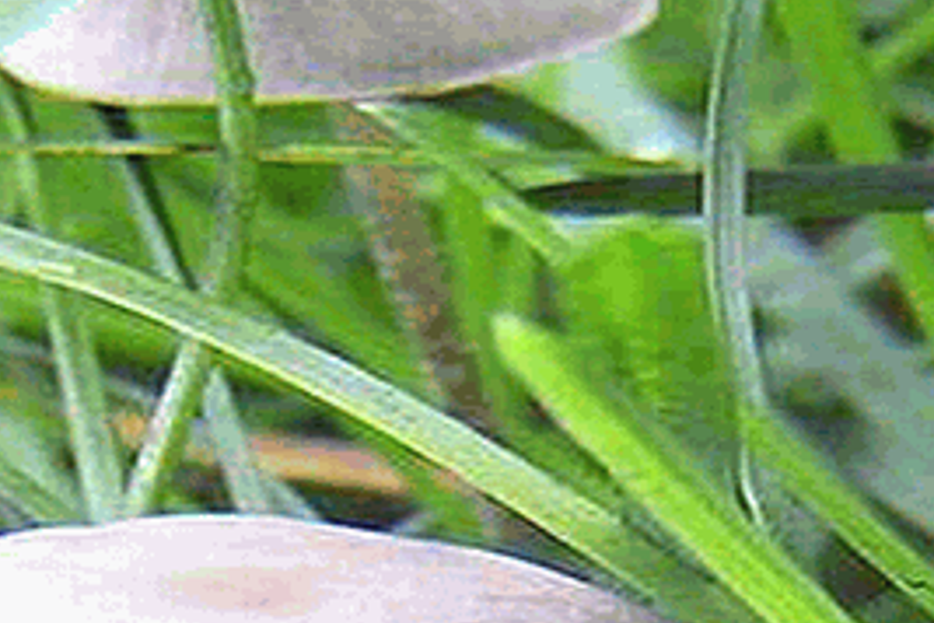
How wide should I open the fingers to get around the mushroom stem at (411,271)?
0.3cm
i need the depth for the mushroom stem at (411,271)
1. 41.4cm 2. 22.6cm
2
